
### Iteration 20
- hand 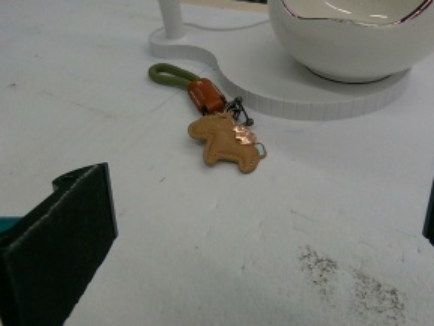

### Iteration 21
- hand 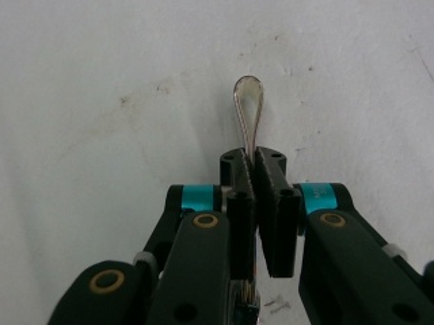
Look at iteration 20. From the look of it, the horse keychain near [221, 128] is 226 millimeters from the camera.
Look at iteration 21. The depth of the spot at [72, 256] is 112 millimeters.
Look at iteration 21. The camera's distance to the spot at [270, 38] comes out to 127 millimeters.
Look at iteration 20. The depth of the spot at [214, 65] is 304 millimeters.
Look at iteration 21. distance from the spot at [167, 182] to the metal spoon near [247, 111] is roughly 43 millimeters
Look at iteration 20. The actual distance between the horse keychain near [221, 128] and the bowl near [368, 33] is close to 109 millimeters.
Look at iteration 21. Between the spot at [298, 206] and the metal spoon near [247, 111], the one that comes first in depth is the spot at [298, 206].
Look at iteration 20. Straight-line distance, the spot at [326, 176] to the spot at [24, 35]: 428 millimeters.
